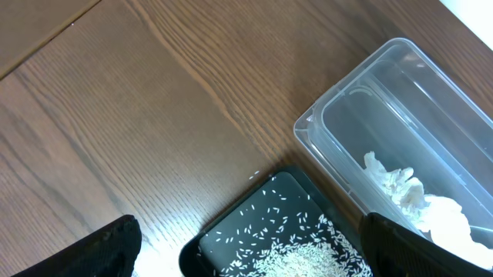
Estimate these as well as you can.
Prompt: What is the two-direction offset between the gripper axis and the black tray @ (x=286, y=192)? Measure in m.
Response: right by 0.053 meters and down by 0.141 meters

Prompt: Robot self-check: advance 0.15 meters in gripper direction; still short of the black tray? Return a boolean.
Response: true

